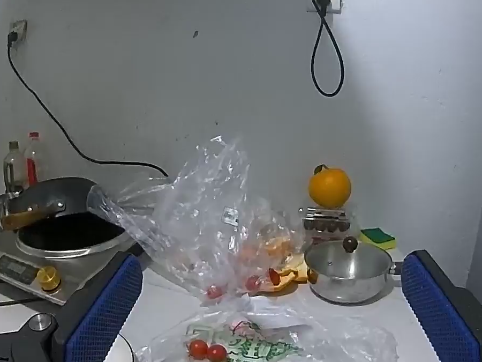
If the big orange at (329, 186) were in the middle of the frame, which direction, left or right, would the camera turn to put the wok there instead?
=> left
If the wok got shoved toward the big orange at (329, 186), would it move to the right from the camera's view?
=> yes
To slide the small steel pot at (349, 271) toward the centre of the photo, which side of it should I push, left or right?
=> right
